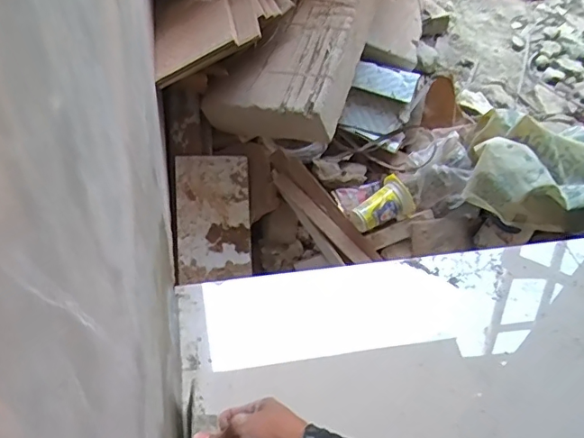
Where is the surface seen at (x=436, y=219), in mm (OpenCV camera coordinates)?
(241, 1, 861)

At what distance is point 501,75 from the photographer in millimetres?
1083

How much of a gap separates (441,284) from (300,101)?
0.330m

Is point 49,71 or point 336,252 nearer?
point 49,71

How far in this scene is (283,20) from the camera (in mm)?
795

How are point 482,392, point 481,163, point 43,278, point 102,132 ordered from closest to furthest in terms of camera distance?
point 43,278 < point 102,132 < point 482,392 < point 481,163

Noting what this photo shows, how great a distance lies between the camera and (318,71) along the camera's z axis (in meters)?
0.733

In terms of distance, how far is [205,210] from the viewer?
0.803 meters

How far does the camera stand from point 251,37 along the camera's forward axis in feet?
2.260

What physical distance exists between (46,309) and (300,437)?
35.3 centimetres

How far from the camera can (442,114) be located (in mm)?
973

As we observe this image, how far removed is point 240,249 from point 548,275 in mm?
459

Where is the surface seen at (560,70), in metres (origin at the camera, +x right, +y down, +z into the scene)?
(0.570, -0.315, 1.101)

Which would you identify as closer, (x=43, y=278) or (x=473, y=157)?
(x=43, y=278)

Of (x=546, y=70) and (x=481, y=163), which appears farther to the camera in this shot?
(x=546, y=70)

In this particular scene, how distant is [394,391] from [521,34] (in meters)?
0.884

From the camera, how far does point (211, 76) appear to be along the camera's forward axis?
2.498 feet

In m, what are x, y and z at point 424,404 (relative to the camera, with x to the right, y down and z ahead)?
(0.156, 0.219, 0.611)

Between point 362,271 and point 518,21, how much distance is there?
76.7 centimetres

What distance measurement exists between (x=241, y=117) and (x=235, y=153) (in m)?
0.074

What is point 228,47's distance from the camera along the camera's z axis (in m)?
0.691

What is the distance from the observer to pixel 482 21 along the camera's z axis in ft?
3.841

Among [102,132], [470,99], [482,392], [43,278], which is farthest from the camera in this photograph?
[470,99]
